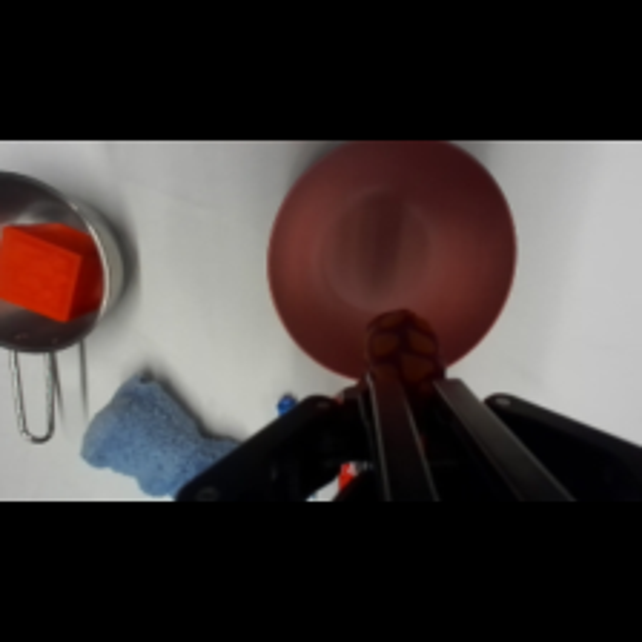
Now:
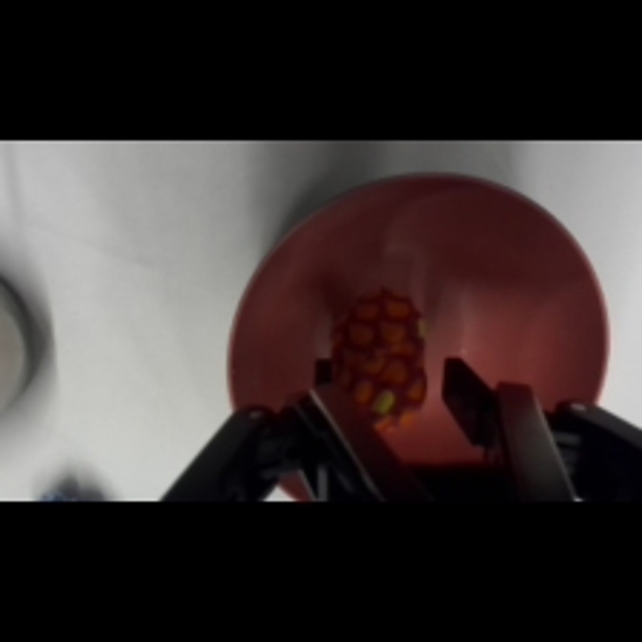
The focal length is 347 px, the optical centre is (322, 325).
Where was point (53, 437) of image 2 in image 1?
[137, 337]
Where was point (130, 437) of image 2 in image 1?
[192, 337]
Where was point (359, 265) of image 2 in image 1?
[356, 203]
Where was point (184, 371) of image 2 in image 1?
[231, 286]
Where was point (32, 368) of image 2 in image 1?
[125, 284]
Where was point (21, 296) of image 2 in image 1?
[117, 231]
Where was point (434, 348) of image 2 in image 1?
[412, 266]
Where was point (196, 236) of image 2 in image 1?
[240, 185]
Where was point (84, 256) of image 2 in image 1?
[162, 201]
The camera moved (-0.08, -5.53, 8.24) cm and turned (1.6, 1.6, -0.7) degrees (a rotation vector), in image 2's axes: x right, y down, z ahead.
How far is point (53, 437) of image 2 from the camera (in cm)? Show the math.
Same point in image 1: (137, 337)
Lens distortion: small
Without the rotation = (137, 337) rotated by (-1.6, -1.6, 0.7) degrees = (124, 345)
Disparity in y = 345 - 437 = -92 px
Pixels from centre = 345 - 325 = 20 px
Depth = (focal length * move down - pixels from centre * move ahead) / disparity = (347 * (-5.53) - 20 * 8.24) / (-92) = (-1918.91 - 164.8) / (-92) = -2083.71 / (-92) = 22.6 cm
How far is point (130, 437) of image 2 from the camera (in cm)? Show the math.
Same point in image 1: (192, 337)
Lens distortion: small
Without the rotation = (192, 337) rotated by (-1.6, -1.6, 0.7) degrees = (180, 345)
Disparity in y = 345 - 437 = -92 px
Pixels from centre = 345 - 325 = 20 px
Depth = (focal length * move down - pixels from centre * move ahead) / disparity = (347 * (-5.53) - 20 * 8.24) / (-92) = (-1918.91 - 164.8) / (-92) = -2083.71 / (-92) = 22.6 cm
